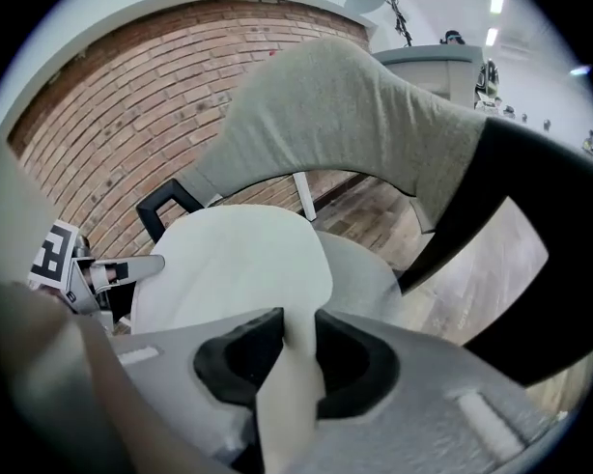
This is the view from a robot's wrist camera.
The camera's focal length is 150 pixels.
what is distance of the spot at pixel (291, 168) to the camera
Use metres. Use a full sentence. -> In camera coordinates, the spot at pixel (291, 168) has a depth of 0.313 metres.
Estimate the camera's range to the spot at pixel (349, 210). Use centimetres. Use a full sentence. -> From the viewpoint of this photo, the spot at pixel (349, 210) is 99.3 centimetres away.
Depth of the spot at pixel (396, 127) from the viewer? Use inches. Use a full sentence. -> The distance from the camera to the spot at pixel (396, 127) is 5.2 inches.
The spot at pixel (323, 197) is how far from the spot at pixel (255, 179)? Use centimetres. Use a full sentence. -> Taking depth into account, the spot at pixel (255, 179) and the spot at pixel (323, 197) are 78.8 centimetres apart.
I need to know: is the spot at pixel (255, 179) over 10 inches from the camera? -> Yes.
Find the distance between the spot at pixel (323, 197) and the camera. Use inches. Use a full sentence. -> From where the picture was taken, the spot at pixel (323, 197) is about 41.5 inches away.
